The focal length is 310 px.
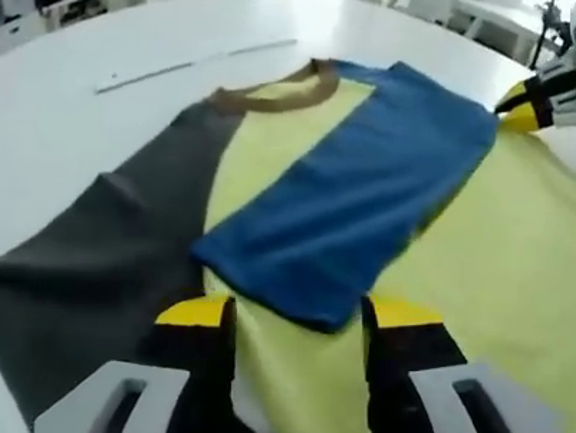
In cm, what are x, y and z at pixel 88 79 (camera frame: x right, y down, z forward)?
(-26.7, -16.7, 30.9)

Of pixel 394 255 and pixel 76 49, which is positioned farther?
pixel 76 49

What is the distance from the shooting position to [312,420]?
112 mm

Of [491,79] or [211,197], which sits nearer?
[211,197]

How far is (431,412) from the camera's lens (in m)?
0.052

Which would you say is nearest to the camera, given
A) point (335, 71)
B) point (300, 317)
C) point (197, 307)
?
point (197, 307)

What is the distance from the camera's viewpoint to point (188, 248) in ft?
0.526

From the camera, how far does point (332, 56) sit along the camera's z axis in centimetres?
35.7

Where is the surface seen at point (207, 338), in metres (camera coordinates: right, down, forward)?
(-0.024, 0.038, 0.087)

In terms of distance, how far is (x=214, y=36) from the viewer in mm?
400

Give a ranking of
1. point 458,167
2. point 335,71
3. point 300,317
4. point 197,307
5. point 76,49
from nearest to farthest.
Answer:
1. point 197,307
2. point 300,317
3. point 458,167
4. point 335,71
5. point 76,49

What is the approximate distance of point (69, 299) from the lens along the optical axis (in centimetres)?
12.9

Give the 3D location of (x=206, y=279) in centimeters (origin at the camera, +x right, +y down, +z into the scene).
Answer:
(-4.1, 3.3, 15.0)

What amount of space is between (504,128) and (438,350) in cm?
29.1

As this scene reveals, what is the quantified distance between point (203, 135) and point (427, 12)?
3888 mm

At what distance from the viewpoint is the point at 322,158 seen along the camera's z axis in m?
0.210

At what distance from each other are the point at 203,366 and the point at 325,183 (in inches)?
5.70

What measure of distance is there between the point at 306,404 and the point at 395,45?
49.1 centimetres

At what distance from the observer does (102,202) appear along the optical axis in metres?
0.175

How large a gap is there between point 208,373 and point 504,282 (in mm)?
172

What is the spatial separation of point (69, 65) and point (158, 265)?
431mm

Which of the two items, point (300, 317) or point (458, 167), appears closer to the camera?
point (300, 317)

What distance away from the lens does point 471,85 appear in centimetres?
33.3
